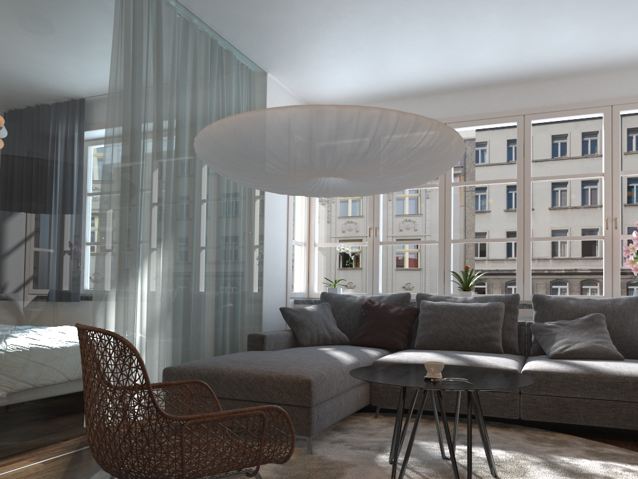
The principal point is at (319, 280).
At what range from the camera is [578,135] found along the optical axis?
177 feet

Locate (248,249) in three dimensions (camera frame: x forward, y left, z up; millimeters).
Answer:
(4534, 582, 256)

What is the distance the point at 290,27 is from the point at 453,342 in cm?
261

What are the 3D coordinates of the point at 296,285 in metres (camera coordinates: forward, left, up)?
(39.09, 1.57, -0.31)

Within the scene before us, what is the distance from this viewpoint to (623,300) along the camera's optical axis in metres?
4.01

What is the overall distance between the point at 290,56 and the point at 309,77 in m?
0.45

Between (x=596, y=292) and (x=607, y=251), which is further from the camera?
(x=596, y=292)

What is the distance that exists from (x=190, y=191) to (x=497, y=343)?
247 centimetres

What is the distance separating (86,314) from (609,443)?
3.05m

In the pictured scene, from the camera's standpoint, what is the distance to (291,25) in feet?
13.1

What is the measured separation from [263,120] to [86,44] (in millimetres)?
1277

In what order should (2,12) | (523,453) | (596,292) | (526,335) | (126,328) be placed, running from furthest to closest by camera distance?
(596,292), (526,335), (126,328), (523,453), (2,12)

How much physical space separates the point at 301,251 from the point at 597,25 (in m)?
19.5

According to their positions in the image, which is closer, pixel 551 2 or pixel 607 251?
pixel 551 2

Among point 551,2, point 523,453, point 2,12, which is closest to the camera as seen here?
point 2,12

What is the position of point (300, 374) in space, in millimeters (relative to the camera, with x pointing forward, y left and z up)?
(2954, 99, -501)

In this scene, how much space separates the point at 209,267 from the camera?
13.2ft

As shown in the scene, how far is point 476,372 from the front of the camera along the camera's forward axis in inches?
105

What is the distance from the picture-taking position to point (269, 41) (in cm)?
424

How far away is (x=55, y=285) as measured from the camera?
9.11 feet

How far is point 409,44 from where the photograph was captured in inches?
167

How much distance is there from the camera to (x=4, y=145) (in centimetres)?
252
